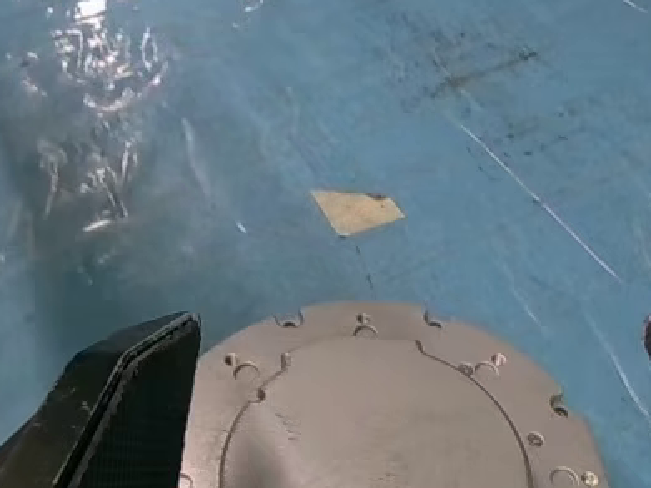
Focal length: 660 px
the small pale scrap real-world length (centimeters) ... 3
estimated depth of the small pale scrap (centimeters) ... 24
